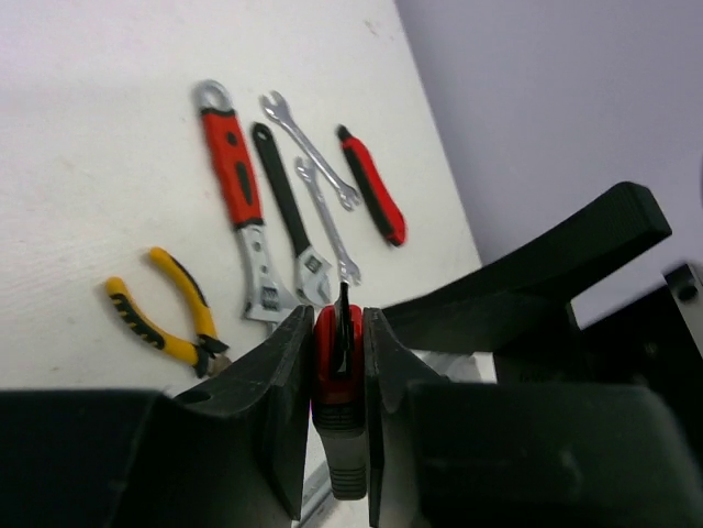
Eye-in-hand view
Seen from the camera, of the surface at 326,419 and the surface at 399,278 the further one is the surface at 399,278.
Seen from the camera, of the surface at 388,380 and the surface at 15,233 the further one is the surface at 15,233.
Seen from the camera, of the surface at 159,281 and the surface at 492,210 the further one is the surface at 492,210.
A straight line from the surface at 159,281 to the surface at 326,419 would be 242 millimetres long.
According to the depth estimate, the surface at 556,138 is 643 millimetres from the camera.
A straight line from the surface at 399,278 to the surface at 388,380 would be 463 millimetres long.
